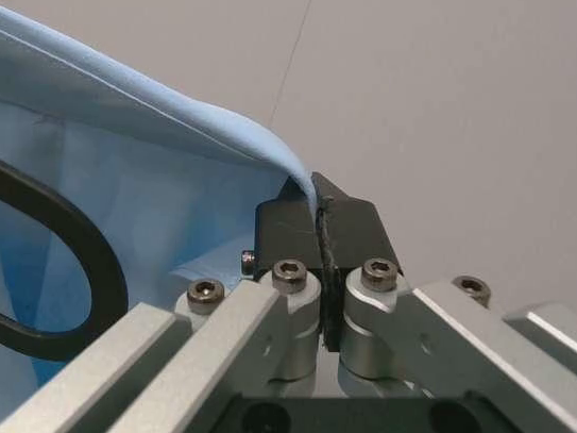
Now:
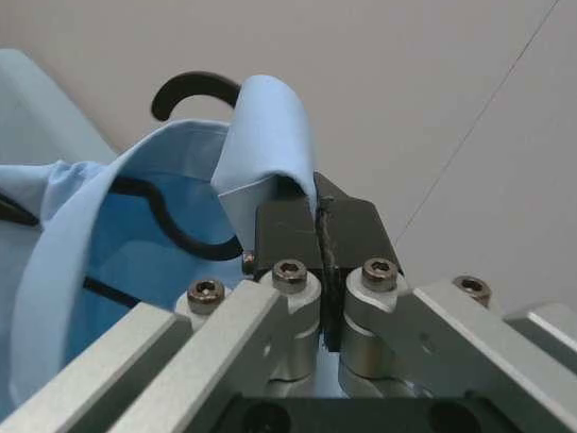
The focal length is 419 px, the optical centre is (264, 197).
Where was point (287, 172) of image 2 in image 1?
moved
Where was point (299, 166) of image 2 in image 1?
moved
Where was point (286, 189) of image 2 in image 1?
moved
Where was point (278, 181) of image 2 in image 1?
moved
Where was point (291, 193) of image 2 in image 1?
moved
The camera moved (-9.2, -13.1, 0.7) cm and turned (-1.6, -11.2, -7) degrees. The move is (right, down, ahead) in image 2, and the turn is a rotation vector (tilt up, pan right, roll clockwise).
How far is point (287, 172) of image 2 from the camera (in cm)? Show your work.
Same point in image 1: it moved, so can't triangulate
Depth by eye ~ 17.9 cm
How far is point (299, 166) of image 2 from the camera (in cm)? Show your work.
Same point in image 1: it moved, so can't triangulate
Depth by eye ~ 18.2 cm
